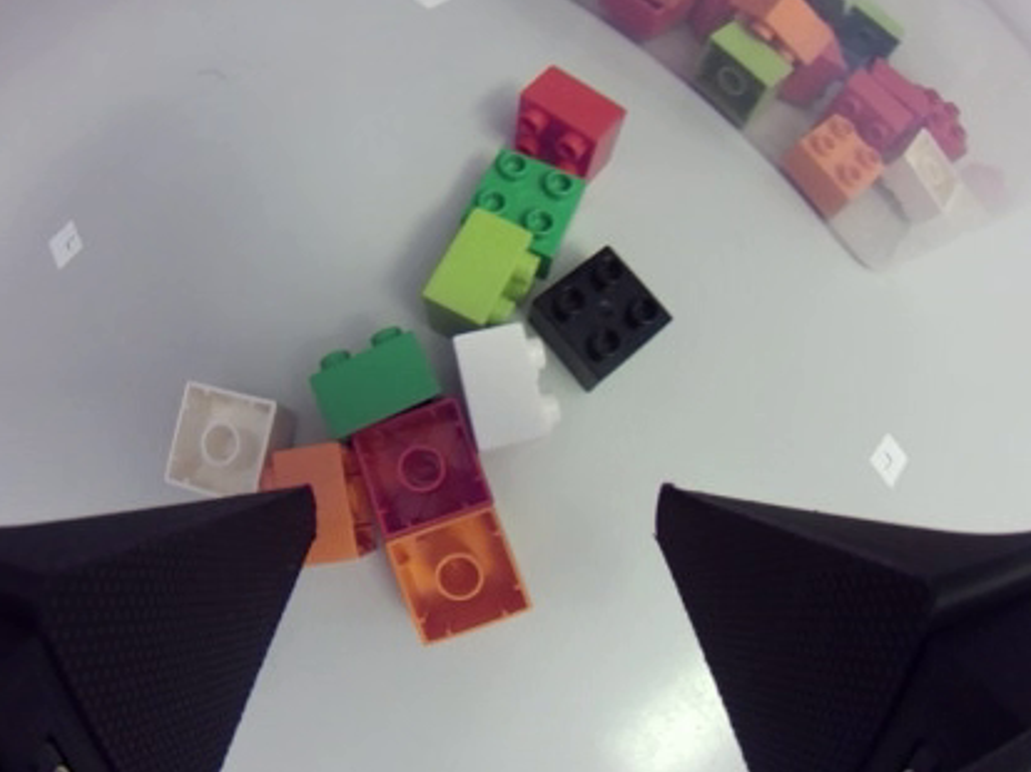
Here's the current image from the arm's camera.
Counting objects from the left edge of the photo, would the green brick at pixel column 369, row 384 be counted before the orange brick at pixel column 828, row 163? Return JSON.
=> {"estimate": "yes"}
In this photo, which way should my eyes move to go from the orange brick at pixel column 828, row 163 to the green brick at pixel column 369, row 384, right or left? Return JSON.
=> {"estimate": "left"}
